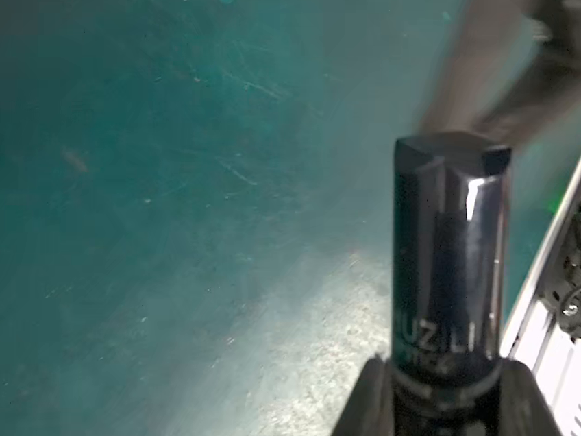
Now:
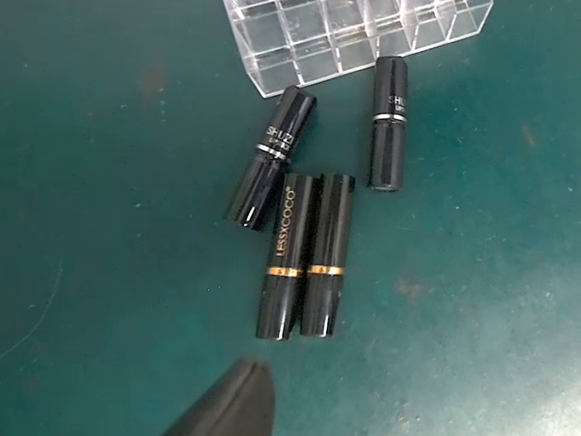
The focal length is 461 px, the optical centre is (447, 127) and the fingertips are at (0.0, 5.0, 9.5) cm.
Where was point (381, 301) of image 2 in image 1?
out of view
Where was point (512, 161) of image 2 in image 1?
[60, 196]
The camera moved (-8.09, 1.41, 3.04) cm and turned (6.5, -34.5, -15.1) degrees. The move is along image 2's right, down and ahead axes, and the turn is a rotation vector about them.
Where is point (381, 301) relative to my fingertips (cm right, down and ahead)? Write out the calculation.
Match in image 1: out of view, so can't triangulate
Depth ≈ 25.5 cm
Right of the camera ≈ -3.6 cm
Down from the camera ≈ 9.1 cm
Offset = (right, down, depth) - fingertips = (-3.6, 9.1, 25.5) - (0.0, 5.0, 9.5) = (-3.6, 4.1, 16.0) cm
Between the fingers? no
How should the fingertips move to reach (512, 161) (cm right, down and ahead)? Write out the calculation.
Match in image 1: (60, 196)
Lens distortion: small
Without the rotation = (60, 196) rotated by (-6.5, 34.5, 15.1) degrees = (389, 180)
Shift in x = 389 - 512 = -123 px
Pixels from centre = 389 - 447 = -58 px
Depth = (focal length · move right - pixels from centre · move ahead) / shift = (461 · (-8.09) - (-58) · 3.04) / (-123) = (-3729.49 - (-176.32)) / (-123) = -3553.17 / (-123) = 28.9 cm
Right of the camera = (x - centre x) · depth / focal length = (512 - 447) · 28.9 / 461 = 4.1 cm
Down from the camera = (y - centre y) · depth / focal length = (161 - 127) · 28.9 / 461 = 2.1 cm
Offset = (right, down, depth) - fingertips = (4.1, 2.1, 28.9) - (0.0, 5.0, 9.5) = (4.1, -2.9, 19.4) cm
Between the fingers? no
